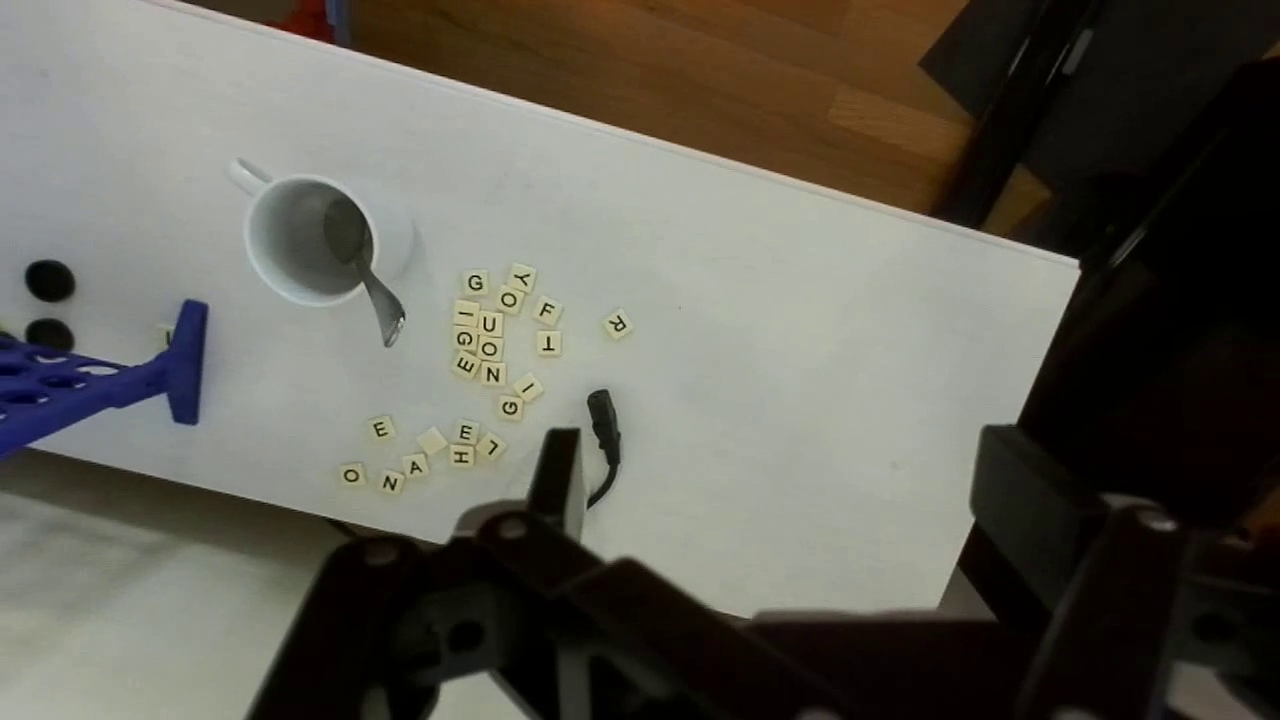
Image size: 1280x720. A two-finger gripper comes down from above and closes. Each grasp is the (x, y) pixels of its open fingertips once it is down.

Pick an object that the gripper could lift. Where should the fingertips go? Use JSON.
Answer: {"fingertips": [[304, 312], [388, 211]]}

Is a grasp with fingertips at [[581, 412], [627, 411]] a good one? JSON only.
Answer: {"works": true}

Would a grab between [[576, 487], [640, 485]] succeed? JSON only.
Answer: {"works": false, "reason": "slips"}

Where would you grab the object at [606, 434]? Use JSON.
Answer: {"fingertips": [[585, 439], [633, 434]]}

